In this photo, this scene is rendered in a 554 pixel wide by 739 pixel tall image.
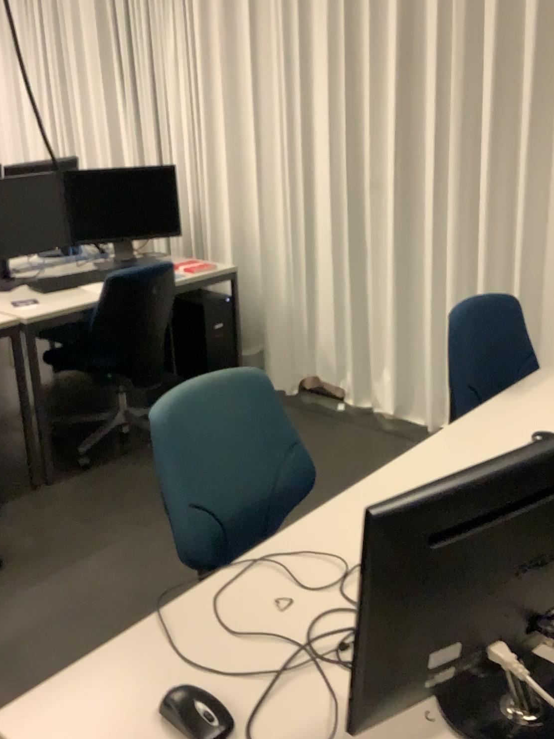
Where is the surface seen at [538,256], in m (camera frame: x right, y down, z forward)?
(1.05, -0.45, 3.15)

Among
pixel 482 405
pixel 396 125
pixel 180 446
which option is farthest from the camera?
pixel 396 125

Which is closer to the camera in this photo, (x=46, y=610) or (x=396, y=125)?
(x=46, y=610)

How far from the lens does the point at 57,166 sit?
3.95 meters

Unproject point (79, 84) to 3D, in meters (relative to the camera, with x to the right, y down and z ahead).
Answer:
(-1.17, -1.69, 4.72)

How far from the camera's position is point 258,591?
4.45 feet

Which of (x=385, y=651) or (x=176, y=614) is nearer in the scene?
(x=385, y=651)

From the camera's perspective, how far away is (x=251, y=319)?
4.36 meters

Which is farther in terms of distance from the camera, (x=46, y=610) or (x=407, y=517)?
(x=46, y=610)

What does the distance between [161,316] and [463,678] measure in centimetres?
263

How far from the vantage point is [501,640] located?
100cm

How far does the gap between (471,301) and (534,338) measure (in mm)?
1084

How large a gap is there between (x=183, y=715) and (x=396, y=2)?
119 inches

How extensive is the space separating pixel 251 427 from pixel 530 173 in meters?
1.86

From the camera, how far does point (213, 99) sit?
411cm

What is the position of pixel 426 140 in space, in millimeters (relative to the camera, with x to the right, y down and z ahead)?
(632, -968, 3326)

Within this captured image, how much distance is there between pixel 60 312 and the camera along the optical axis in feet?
10.9

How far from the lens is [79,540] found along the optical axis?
2.98 meters

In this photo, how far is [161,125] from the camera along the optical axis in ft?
14.4

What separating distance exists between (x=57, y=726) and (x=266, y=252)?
3254 millimetres

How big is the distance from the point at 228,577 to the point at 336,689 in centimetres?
32

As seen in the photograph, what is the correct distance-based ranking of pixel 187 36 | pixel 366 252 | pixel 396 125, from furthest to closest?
1. pixel 187 36
2. pixel 366 252
3. pixel 396 125

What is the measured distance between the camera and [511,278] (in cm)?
324
